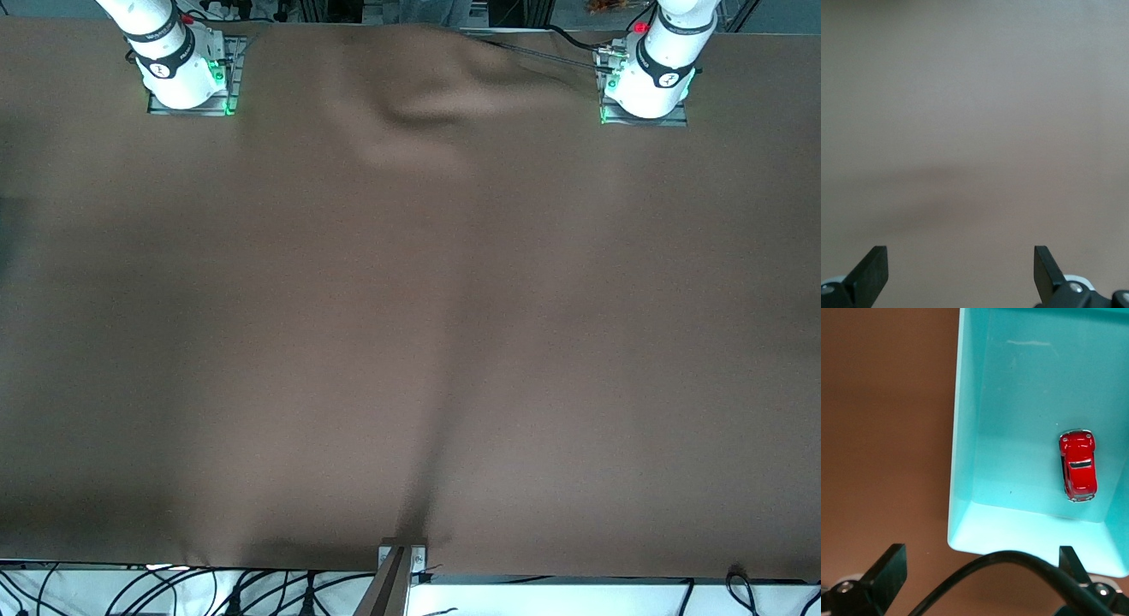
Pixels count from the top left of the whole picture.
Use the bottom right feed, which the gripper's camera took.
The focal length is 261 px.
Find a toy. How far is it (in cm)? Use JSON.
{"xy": [1078, 474], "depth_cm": 36.1}
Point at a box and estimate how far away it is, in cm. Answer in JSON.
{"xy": [967, 462], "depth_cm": 35.4}
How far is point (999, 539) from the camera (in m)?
0.355
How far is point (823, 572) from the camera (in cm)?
50.7
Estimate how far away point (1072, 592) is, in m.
0.098
